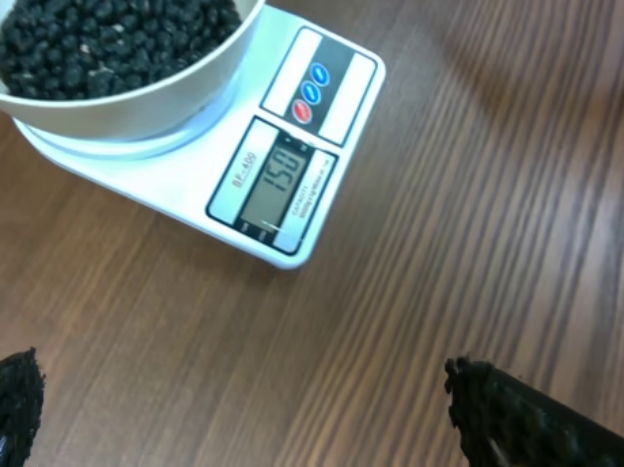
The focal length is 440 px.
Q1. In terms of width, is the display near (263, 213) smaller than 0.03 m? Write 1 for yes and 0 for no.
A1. 1

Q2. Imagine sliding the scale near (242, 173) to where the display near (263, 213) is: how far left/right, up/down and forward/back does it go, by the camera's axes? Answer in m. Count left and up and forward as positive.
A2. [-0.011, -0.023, -0.004]

